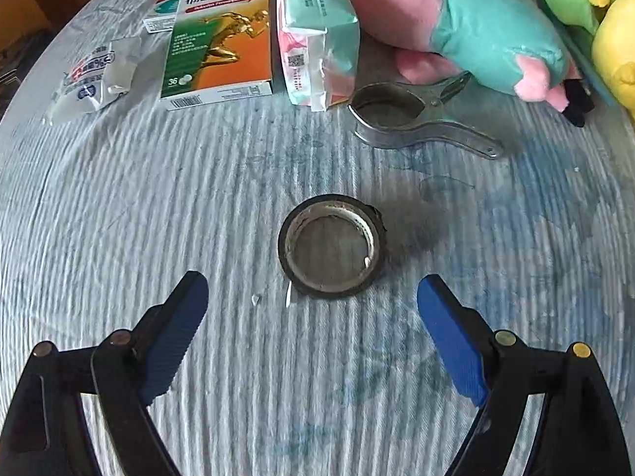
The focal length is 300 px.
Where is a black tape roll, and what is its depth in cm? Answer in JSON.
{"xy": [331, 246], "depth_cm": 16.7}
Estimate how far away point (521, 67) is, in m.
0.136
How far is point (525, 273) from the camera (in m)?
0.153
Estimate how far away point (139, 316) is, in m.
0.154
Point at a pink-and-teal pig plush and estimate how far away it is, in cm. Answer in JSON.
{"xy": [472, 29], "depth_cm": 15.3}
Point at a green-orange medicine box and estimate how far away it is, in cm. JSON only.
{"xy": [219, 37], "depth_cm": 20.2}
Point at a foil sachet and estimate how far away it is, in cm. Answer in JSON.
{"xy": [90, 83], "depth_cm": 19.6}
